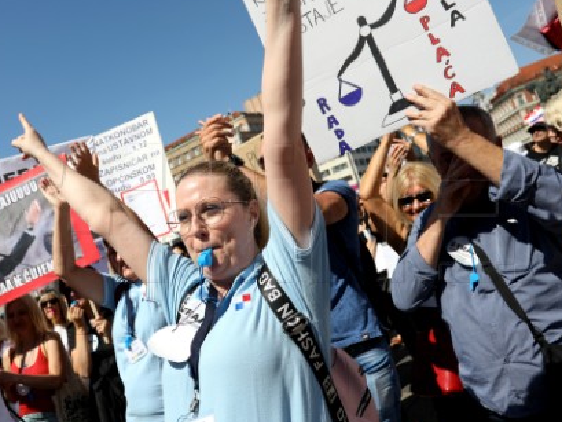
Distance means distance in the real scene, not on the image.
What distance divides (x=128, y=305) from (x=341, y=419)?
1703 millimetres

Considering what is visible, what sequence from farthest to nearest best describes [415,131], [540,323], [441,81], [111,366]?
[111,366], [415,131], [441,81], [540,323]

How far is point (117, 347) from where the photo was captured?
3163 mm

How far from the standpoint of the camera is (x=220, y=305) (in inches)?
66.5

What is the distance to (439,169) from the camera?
2487 millimetres

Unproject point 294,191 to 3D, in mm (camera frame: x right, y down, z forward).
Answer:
(31, -49, 1629)

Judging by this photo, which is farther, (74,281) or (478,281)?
(74,281)

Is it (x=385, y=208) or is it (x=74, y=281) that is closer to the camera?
(x=74, y=281)

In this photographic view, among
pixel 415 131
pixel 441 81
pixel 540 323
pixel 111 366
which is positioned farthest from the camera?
pixel 111 366

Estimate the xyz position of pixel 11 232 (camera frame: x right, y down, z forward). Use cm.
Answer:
(-215, 18, 483)

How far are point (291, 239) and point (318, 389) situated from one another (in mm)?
386

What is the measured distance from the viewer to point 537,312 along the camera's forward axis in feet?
7.63

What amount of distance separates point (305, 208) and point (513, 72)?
6.02 feet

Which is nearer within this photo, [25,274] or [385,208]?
[385,208]

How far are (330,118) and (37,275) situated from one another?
8.46ft

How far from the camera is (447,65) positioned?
9.96 ft

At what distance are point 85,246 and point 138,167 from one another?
5.15 ft

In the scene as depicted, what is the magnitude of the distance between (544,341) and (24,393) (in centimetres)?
357

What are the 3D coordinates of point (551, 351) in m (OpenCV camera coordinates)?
(0.91, 0.48, 2.29)

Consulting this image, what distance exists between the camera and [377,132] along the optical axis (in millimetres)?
3179

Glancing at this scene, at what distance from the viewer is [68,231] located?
306 centimetres

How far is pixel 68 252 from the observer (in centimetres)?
305

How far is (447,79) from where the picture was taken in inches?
119
